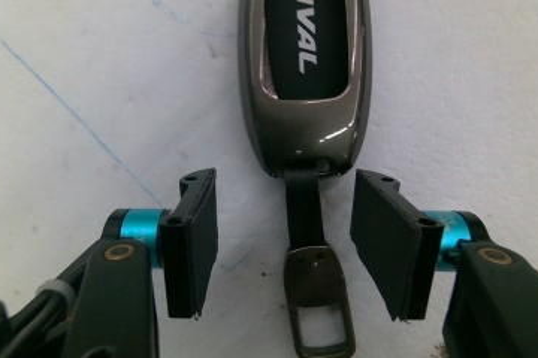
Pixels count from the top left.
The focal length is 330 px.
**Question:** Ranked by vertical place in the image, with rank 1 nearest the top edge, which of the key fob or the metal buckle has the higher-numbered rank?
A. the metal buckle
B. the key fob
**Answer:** A

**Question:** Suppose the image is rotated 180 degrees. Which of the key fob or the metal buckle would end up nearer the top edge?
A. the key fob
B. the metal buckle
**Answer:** B

